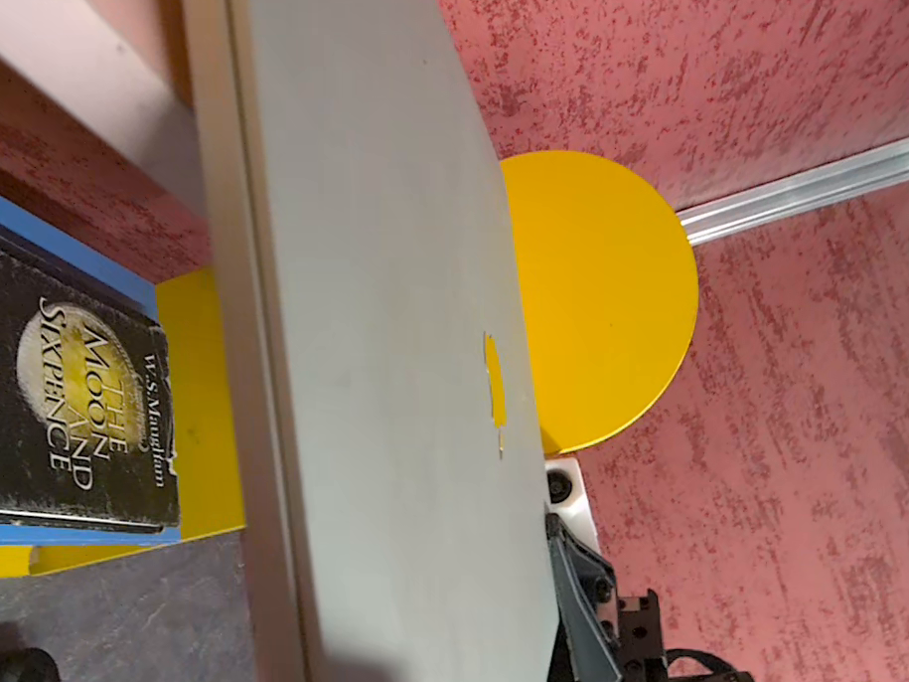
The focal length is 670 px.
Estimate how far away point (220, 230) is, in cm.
7.0
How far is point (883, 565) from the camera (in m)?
0.73
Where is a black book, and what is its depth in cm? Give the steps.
Position in the image: (14, 390)
Edge pixels: (10, 522), (33, 244)
Size in pixels = √((33 − 10)² + (522 − 244)²) = 279 px
Actual size ≈ 16.0 cm
Distance from the camera = focal length × actual size / size in pixels = 670 × 16.0 / 279 = 38.4 cm
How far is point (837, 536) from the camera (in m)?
0.75
